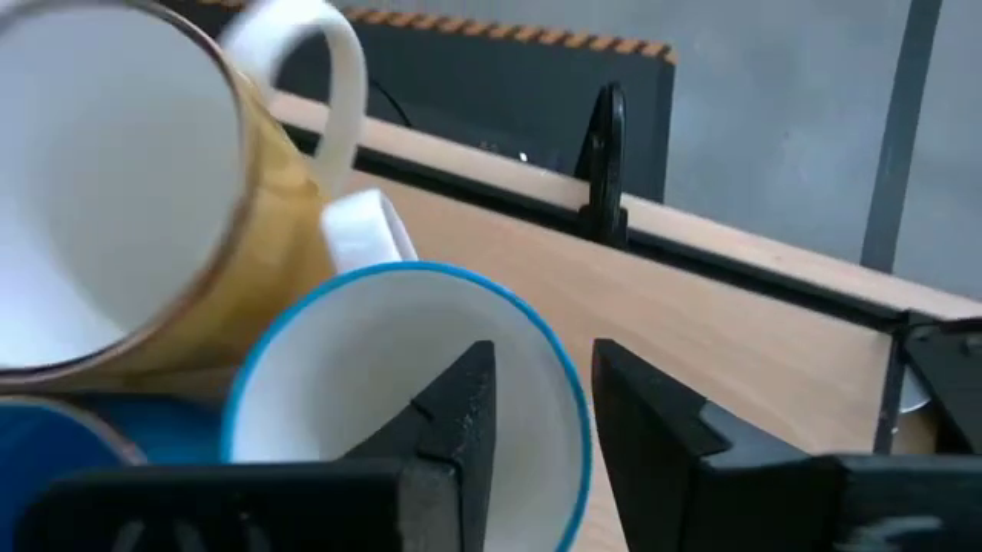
1. With x increasing rightward in the image, would sorting the list [the handle near column 264, row 32, the blue mug near column 69, row 436] by descending x leave it unchanged?
yes
2. A point one quarter of the way from the blue mug near column 69, row 436 toward the handle near column 264, row 32 lies on which side of the blue mug near column 69, row 436, right or left?
right
